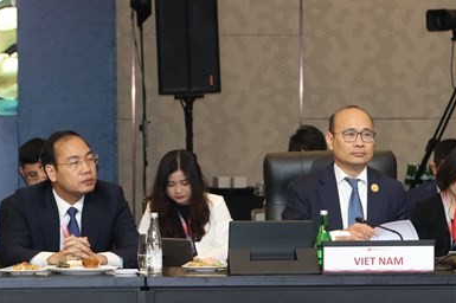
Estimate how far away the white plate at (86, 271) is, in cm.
583.9
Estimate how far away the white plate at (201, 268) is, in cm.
597.8
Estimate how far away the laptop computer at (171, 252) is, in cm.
671.4
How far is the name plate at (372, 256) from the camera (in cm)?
576.1
